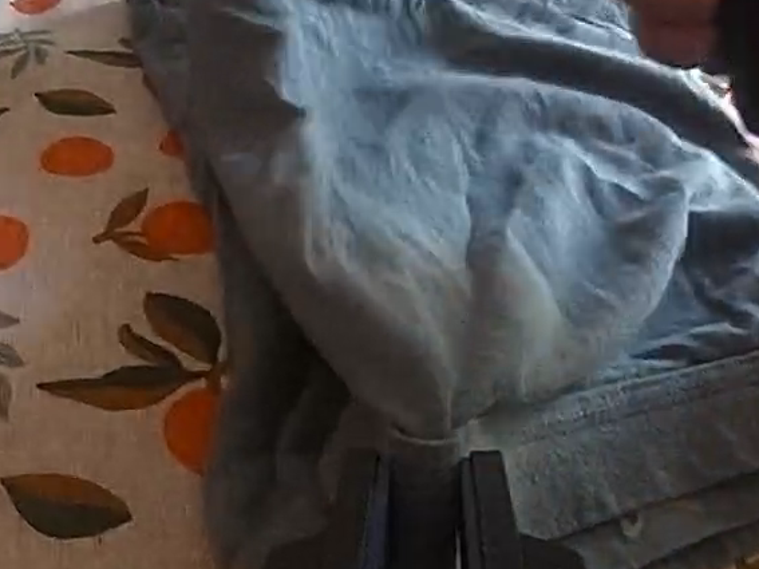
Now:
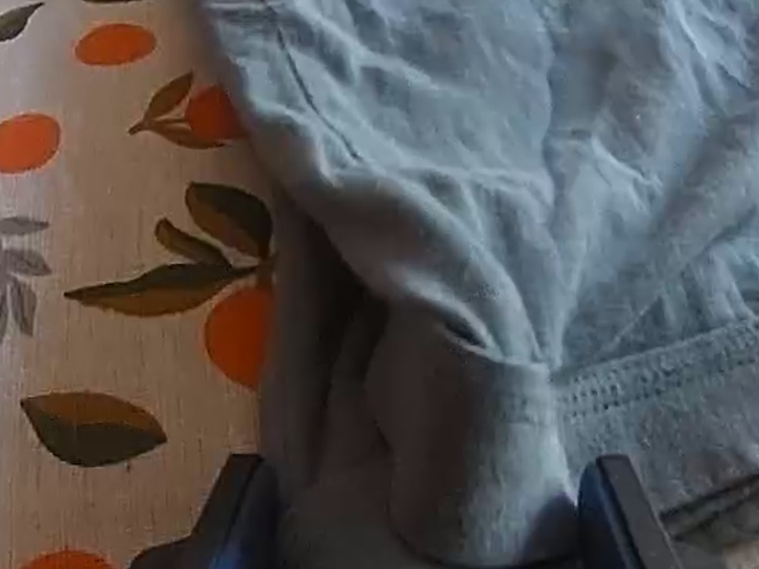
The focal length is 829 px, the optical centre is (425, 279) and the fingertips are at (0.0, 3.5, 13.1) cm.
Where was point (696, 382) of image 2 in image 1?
[574, 434]
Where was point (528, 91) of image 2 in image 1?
[449, 208]
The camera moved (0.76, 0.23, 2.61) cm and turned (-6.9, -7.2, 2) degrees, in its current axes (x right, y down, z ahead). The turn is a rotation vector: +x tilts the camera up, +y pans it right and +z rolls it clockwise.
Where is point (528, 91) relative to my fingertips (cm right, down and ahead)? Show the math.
In image 1: (449, 208)
Lens distortion: too large to triangulate
Depth: about 18.5 cm
Right of the camera = (x - centre x) * depth / focal length = (528 - 425) * 18.5 / 829 = 2.3 cm
Down from the camera = (y - centre y) * depth / focal length = (91 - 279) * 18.5 / 829 = -4.2 cm
Offset = (right, down, depth) - fingertips = (2.3, -4.2, 18.5) - (0.0, 3.5, 13.1) = (2.3, -7.7, 5.4) cm
If I closed now, would that point be between the fingertips? no
